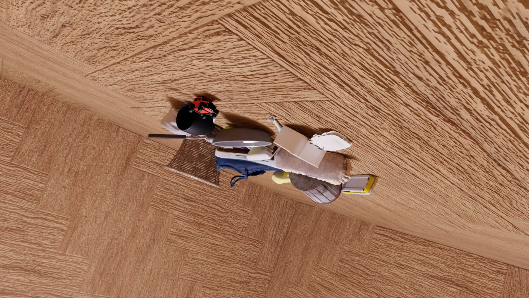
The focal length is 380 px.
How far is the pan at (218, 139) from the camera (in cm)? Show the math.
Edge pixels: (148, 137), (271, 137)
Actual span across the view ≈ 35.3 cm
Span in the image = 271 - 148 = 123 px
Depth = focal length · actual span / span in the image = 380 · 35.3 / 123 = 109.1 cm
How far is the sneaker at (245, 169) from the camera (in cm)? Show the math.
Edge pixels: (217, 169), (281, 170)
Actual span across the view ≈ 23.7 cm
Span in the image = √((281 - 217)² + (170 - 169)²) = 64 px
Depth = focal length · actual span / span in the image = 380 · 23.7 / 64 = 140.7 cm
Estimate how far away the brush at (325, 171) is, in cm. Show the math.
Edge pixels: (274, 153), (350, 174)
Actual span across the view ≈ 23.3 cm
Span in the image = √((350 - 274)² + (174 - 153)²) = 79 px
Depth = focal length · actual span / span in the image = 380 · 23.3 / 79 = 112.1 cm
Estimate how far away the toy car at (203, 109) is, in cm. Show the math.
Edge pixels: (192, 101), (218, 113)
Actual span across the view ≈ 7.4 cm
Span in the image = √((218 - 192)² + (113 - 101)²) = 29 px
Depth = focal length · actual span / span in the image = 380 · 7.4 / 29 = 97.0 cm
